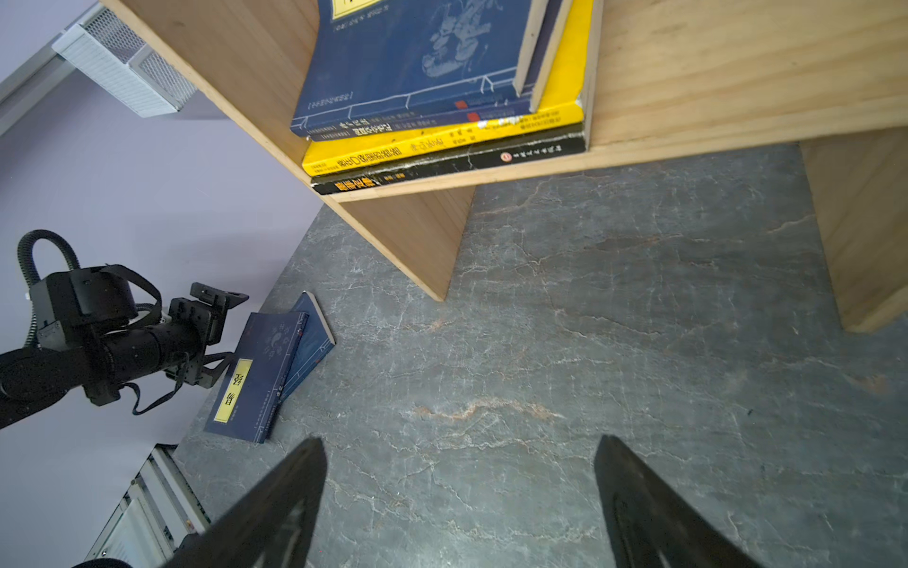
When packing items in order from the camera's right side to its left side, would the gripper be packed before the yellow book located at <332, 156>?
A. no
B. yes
B. yes

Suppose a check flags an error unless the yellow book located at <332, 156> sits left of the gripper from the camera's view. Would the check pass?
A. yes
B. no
A. yes

